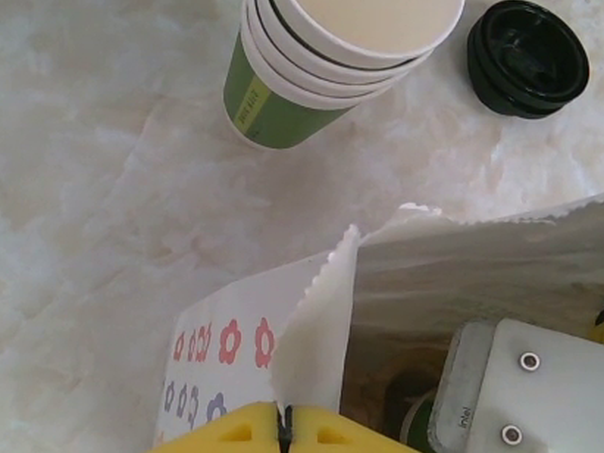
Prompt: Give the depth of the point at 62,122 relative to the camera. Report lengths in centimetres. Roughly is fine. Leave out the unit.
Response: 34

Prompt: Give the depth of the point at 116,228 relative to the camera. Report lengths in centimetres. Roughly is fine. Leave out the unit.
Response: 34

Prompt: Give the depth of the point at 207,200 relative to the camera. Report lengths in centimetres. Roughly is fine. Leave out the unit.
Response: 36

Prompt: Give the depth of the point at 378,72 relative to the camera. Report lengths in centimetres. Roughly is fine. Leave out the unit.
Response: 25

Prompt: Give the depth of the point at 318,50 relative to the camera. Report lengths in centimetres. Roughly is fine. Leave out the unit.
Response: 24

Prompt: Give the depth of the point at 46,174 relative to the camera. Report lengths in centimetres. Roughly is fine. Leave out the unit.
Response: 33

